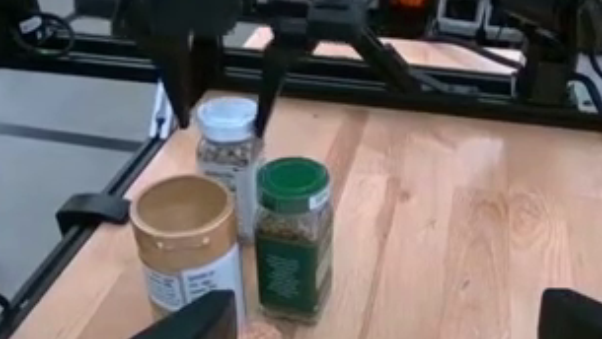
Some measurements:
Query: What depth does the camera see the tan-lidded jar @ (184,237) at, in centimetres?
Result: 34.3 centimetres
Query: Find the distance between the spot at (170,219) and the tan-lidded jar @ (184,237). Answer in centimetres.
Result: 3.1 centimetres
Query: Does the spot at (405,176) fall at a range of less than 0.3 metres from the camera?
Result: no
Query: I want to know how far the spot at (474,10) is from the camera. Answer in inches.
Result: 90.7 inches
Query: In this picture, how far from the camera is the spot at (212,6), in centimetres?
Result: 34.6 centimetres
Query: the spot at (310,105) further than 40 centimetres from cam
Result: yes
